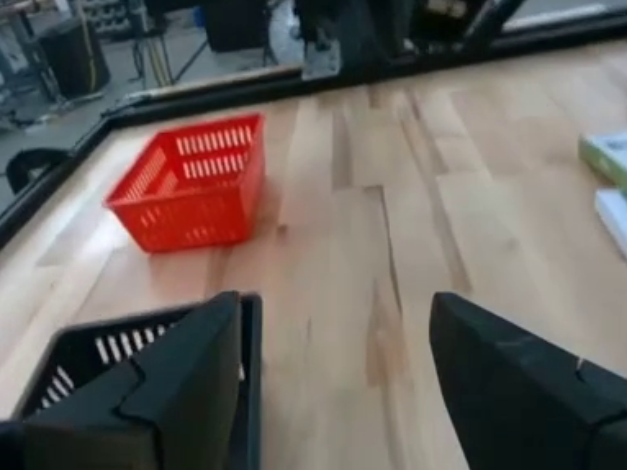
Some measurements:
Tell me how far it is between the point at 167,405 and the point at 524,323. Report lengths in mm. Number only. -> 271
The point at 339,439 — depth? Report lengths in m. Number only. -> 0.256
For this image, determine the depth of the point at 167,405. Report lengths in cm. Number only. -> 6.1
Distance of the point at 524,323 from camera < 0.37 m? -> Yes.
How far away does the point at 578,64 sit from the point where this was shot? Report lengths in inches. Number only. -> 23.9
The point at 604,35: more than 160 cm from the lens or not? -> No.
